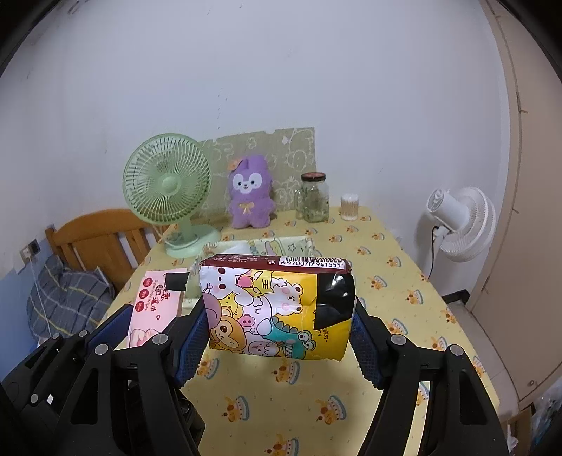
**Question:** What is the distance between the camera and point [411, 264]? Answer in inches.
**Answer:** 16.4 in

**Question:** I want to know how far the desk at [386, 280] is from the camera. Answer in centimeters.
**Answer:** 38.8 cm

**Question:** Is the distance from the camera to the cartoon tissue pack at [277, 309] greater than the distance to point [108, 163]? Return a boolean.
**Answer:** false

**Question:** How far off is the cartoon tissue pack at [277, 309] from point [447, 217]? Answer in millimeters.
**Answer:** 747 mm

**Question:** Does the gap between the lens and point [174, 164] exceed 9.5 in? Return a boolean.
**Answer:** true

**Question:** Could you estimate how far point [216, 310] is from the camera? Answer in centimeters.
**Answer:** 9.8 cm

